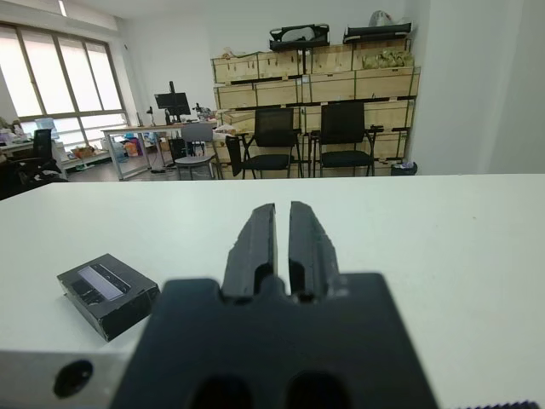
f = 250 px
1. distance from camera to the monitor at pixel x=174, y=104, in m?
3.68
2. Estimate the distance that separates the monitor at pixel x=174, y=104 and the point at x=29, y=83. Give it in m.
1.99
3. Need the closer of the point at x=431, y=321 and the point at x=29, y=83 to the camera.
point at x=431, y=321
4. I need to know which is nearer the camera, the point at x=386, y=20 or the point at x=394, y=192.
point at x=394, y=192
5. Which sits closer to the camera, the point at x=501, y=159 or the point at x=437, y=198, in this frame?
point at x=437, y=198
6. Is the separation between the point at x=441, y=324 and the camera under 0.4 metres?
yes
